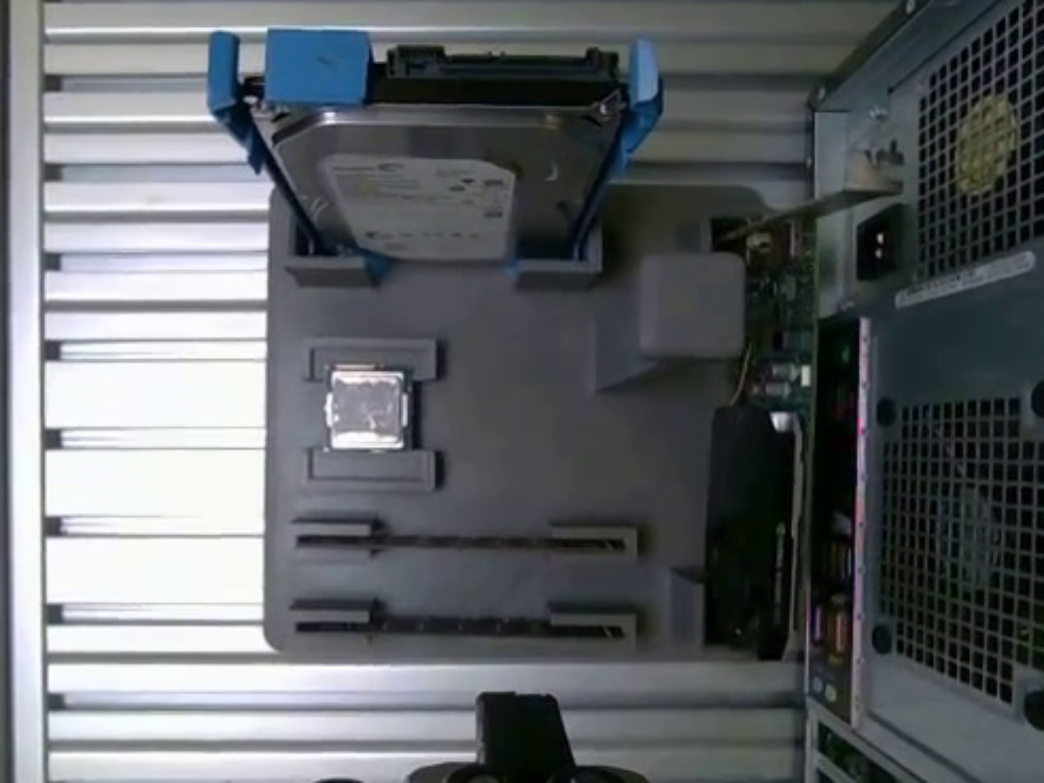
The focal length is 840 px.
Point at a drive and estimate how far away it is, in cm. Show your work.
Pixel: (425, 175)
Opposite edges: (238, 142), (628, 157)
Size in the image = √((628 - 238)² + (157 - 142)²) = 390 px
Real size ≈ 11.2 cm
Distance = focal length · real size / size in the image = 840 · 11.2 / 390 = 24.1 cm
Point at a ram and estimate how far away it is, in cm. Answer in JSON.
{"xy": [465, 542], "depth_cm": 36.1}
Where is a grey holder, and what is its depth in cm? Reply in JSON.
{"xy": [499, 455], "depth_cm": 36.2}
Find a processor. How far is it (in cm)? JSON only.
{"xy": [363, 410], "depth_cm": 35.1}
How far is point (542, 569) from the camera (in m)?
0.362
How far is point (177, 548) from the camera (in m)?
0.372
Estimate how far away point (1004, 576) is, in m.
0.236
